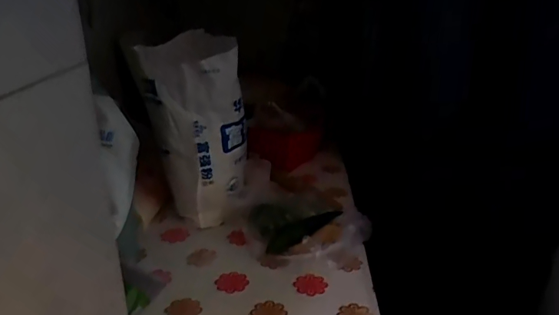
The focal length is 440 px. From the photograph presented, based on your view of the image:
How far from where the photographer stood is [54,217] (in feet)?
1.56

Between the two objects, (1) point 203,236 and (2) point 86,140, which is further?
(1) point 203,236

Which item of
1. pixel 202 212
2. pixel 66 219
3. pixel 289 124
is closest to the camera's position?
pixel 66 219

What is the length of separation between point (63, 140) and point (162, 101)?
1.228 ft

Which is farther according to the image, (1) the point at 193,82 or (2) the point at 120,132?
(1) the point at 193,82

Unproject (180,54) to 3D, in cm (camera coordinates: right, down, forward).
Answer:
(-16.7, -17.4, 74.4)

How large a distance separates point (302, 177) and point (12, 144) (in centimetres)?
64.9

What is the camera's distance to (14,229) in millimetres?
469

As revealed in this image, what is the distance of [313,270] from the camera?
75.5cm

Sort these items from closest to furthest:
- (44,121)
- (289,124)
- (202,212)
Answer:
(44,121) → (202,212) → (289,124)

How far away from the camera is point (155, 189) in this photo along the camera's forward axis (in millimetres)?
920

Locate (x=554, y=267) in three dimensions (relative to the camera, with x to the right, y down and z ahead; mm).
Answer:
(793, 317, 1263)

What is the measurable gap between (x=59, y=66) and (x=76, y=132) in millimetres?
69

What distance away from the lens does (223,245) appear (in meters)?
0.83

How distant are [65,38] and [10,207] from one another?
0.648 feet

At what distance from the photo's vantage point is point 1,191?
1.497ft

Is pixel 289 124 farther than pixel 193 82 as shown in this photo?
Yes

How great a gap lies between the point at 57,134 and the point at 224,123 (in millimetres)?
410

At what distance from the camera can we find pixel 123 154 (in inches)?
24.94

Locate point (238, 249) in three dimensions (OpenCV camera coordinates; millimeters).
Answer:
(-77, 172, 822)

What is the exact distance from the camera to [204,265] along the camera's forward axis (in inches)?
30.88

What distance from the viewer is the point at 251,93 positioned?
37.51 inches

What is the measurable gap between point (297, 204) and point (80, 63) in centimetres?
56.6
